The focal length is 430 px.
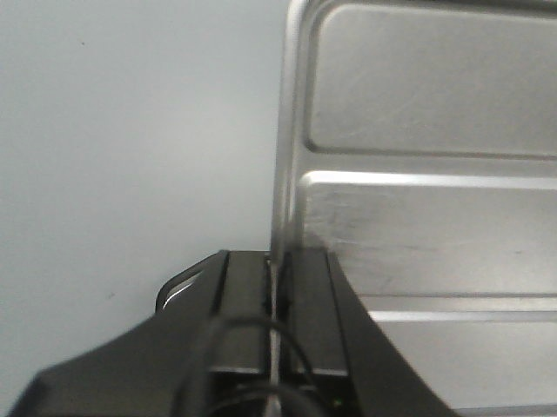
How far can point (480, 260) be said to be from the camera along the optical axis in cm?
13.4

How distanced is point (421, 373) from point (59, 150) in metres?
0.924

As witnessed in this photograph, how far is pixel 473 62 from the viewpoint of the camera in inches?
4.67

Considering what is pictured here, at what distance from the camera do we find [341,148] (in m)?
0.121

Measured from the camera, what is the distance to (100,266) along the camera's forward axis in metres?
0.939

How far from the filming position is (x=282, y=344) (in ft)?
0.271

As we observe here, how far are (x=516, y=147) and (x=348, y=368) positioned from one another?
0.090m

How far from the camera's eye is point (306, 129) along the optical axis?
11.9 cm

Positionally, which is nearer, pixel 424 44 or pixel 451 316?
pixel 424 44

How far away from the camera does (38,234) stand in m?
0.921

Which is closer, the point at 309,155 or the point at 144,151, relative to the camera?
the point at 309,155

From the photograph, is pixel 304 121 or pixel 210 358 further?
pixel 304 121

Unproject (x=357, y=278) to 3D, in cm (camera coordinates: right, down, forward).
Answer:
(2.7, 2.8, 13.3)

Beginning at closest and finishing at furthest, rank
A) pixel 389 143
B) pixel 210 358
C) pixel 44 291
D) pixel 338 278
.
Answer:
pixel 210 358, pixel 338 278, pixel 389 143, pixel 44 291

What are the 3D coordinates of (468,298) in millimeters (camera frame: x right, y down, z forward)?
(64, 35, 138)

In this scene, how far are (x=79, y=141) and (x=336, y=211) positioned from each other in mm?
904

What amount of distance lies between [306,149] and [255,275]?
39 millimetres

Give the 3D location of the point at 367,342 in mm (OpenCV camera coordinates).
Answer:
(18, 27, 76)

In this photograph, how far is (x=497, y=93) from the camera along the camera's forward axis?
0.120m

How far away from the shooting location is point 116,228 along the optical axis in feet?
3.072

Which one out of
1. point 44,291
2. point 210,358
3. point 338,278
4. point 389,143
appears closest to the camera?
point 210,358

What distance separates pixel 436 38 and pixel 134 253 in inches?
36.02
